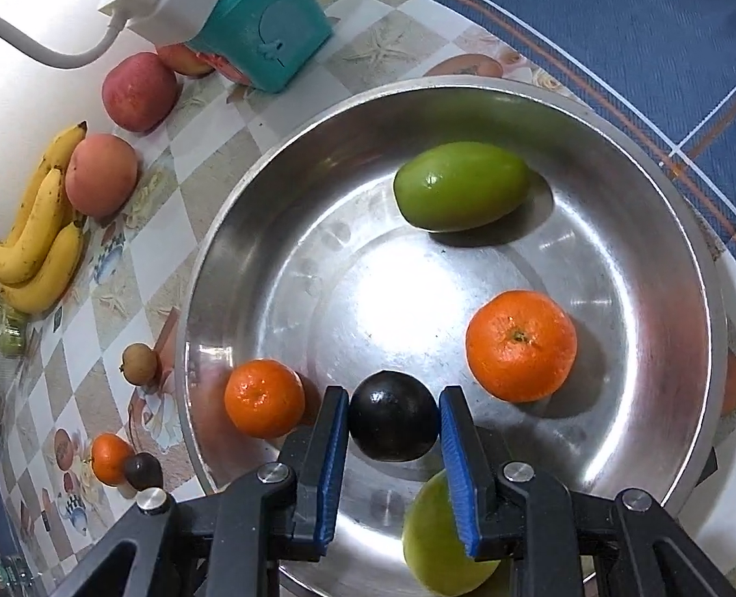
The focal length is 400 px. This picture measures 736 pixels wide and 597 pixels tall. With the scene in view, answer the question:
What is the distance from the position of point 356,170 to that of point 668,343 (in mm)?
158

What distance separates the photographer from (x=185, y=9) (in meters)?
0.148

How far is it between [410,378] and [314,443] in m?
0.039

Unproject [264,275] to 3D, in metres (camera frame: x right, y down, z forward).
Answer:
(-0.054, -0.012, 0.201)

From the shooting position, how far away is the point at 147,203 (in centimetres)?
27.4

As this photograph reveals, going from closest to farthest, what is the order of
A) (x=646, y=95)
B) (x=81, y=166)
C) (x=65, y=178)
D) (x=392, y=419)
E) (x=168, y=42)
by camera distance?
(x=392, y=419) → (x=646, y=95) → (x=168, y=42) → (x=81, y=166) → (x=65, y=178)

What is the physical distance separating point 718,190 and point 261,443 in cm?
24.9

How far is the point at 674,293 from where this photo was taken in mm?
110

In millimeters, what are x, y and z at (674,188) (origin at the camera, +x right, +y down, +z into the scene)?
(107, -39, 106)

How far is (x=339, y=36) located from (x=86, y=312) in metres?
0.300

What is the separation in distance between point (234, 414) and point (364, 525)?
0.251 ft

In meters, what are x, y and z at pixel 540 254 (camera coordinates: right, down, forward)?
(0.071, -0.018, 0.154)

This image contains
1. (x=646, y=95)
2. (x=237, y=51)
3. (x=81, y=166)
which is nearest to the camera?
(x=646, y=95)

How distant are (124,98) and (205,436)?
0.929ft

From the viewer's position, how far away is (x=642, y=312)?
12.6 centimetres

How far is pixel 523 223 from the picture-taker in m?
0.159

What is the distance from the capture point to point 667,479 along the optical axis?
0.305ft

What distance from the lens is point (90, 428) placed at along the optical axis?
0.259m

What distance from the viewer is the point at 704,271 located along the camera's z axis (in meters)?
0.097

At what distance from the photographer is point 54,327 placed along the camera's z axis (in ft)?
1.024

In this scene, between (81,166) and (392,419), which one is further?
(81,166)

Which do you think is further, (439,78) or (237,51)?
(237,51)

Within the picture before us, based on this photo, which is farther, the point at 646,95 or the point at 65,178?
the point at 65,178
